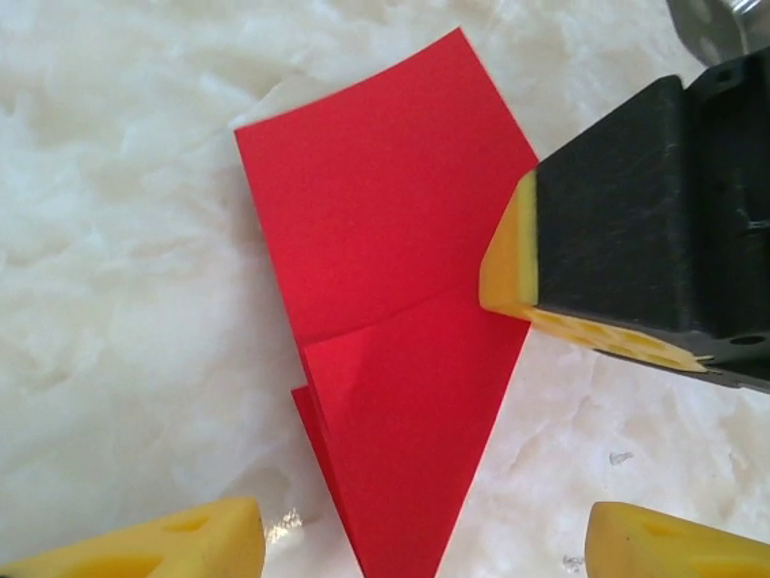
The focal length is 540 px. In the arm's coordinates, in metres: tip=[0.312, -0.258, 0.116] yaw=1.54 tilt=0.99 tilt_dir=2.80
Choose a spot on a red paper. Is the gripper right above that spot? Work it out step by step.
Red paper: at (383, 183)
Going straight down, the gripper lands at: (296, 559)
Error right in the image ≈ 0.003 m
Error up in the image ≈ 0.110 m
Image right, in the arm's axes = (cos(yaw), sin(yaw)) = (cos(1.54), sin(1.54)) = (0.031, 1.000)
Image up, in the arm's axes = (-sin(yaw), cos(yaw)) = (-1.000, 0.031)
Move = error right × image right + error up × image up = 0.003 × (0.031, 1.000) + 0.110 × (-1.000, 0.031) = (-0.110, 0.006) m
New position = tip + move = (0.312, -0.258) + (-0.110, 0.006) = (0.202, -0.252) m
Length of the move = √((-0.110)² + 0.006²) = 0.110 m
Lined up (within 0.02 m)? 0.110 ≥ 0.02, so no
